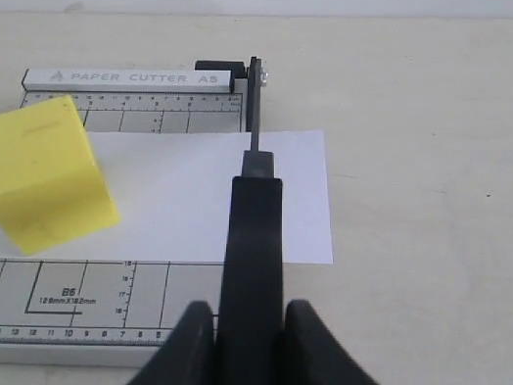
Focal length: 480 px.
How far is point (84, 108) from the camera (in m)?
0.374
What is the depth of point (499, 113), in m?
0.407
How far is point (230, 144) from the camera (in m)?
0.346
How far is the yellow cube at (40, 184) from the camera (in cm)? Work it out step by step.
True size ~ 8.2 cm
Opposite edges: (14, 110), (61, 242)
Size in pixels = sqrt((61 - 14)**2 + (242 - 110)**2) = 140 px
Depth = focal length * true size / size in pixels = 480 * 8.2 / 140 = 28.1 cm
